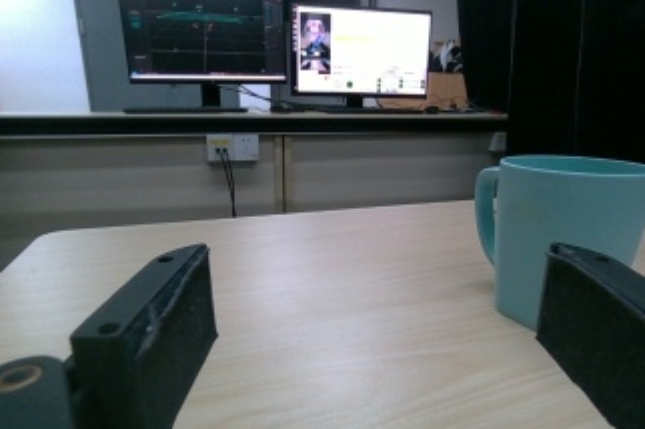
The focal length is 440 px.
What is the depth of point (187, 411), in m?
0.202
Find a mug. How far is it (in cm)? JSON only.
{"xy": [571, 199], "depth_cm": 24.1}
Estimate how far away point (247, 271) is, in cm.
36.6
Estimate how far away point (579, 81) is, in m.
1.151
